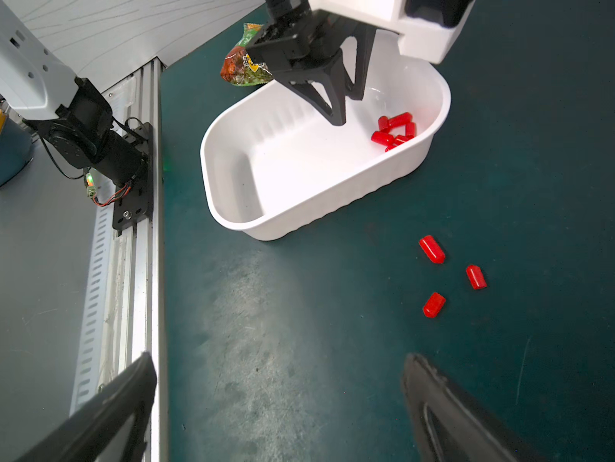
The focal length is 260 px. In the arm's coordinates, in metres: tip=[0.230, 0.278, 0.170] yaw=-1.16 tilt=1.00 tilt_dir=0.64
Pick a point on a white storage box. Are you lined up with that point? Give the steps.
White storage box: pixel (287, 167)
Spot straight below the gripper: (334, 376)
Error right in the picture ≈ -0.038 m
Error up in the picture ≈ 0.228 m
Picture right, in the arm's axes = (cos(yaw), sin(yaw)) = (cos(-1.16), sin(-1.16)) = (0.399, -0.917)
Picture up, in the arm's axes = (-sin(yaw), cos(yaw)) = (0.917, 0.399)
Move = error right · picture right + error up · picture up = -0.038 · (0.399, -0.917) + 0.228 · (0.917, 0.399) = (0.194, 0.126) m
Goal = tip + move = (0.230, 0.278) + (0.194, 0.126) = (0.424, 0.404) m
Distance to move = √(0.194² + 0.126²) = 0.231 m
Lined up (within 0.02 m)? 0.231 ≥ 0.02, so no
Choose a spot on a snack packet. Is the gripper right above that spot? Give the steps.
Snack packet: pixel (243, 72)
Spot straight below the gripper: (334, 376)
Error right in the picture ≈ -0.095 m
Error up in the picture ≈ 0.390 m
Picture right, in the arm's axes = (cos(yaw), sin(yaw)) = (cos(-1.16), sin(-1.16)) = (0.399, -0.917)
Picture up, in the arm's axes = (-sin(yaw), cos(yaw)) = (0.917, 0.399)
Move = error right · picture right + error up · picture up = -0.095 · (0.399, -0.917) + 0.390 · (0.917, 0.399) = (0.320, 0.243) m
Goal = tip + move = (0.230, 0.278) + (0.320, 0.243) = (0.550, 0.521) m
Distance to move = √(0.320² + 0.243²) = 0.402 m
Lined up (within 0.02 m)? 0.402 ≥ 0.02, so no
